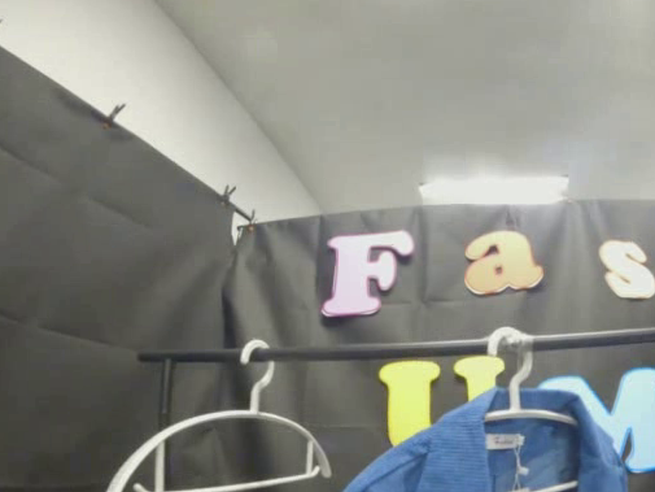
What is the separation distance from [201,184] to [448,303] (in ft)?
3.323

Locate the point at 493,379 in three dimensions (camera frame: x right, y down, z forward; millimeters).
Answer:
(416, 373, 928)

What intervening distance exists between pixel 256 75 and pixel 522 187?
205.5cm

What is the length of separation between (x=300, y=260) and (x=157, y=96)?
1.161 m

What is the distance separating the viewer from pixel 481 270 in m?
1.188

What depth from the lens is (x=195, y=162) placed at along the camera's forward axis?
6.355 feet

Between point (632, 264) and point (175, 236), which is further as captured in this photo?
point (175, 236)

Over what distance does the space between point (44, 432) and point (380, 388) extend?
0.865 metres

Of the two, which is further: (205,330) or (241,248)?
(241,248)

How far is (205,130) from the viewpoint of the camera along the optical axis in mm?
2072

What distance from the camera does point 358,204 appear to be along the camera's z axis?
3.642 meters

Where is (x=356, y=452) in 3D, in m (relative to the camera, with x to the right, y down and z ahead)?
(0.061, 0.580, 0.914)

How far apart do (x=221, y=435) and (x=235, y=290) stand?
0.571m

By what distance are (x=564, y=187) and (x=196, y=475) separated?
3129 mm

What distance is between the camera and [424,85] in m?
2.296

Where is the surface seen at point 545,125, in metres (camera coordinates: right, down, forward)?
(1.352, -0.957, 2.336)

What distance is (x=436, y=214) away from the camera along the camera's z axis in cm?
137.1

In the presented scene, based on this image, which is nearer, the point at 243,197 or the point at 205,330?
the point at 205,330

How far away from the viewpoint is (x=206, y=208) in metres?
1.516

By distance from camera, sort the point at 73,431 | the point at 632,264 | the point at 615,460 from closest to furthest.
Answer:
the point at 615,460 → the point at 73,431 → the point at 632,264

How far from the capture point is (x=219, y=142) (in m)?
2.194

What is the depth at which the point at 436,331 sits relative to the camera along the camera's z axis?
1.107 metres

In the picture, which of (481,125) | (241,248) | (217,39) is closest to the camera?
(241,248)
